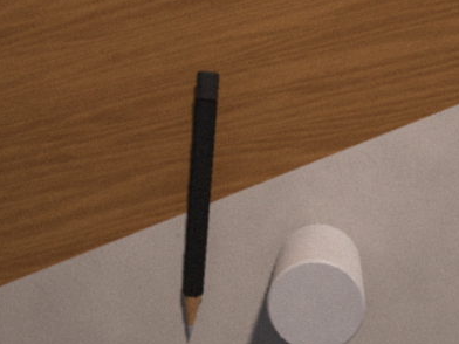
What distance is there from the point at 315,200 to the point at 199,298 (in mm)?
75

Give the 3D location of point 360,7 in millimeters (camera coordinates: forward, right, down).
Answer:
(273, 61, -76)

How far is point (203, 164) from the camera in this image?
0.289 metres

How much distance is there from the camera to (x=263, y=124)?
0.957ft

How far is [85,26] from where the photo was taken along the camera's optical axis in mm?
297

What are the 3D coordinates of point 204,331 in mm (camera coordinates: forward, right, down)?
(318, -12, 82)

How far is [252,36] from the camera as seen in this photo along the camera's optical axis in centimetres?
28.4

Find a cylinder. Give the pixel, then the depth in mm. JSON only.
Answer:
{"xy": [316, 289], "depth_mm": 248}

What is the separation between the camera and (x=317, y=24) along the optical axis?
0.278m

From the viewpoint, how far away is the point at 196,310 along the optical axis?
308 mm

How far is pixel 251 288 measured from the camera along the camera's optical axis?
0.309m

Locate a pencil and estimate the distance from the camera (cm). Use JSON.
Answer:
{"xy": [199, 191], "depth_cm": 29.2}

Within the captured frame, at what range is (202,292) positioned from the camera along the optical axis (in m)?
0.307
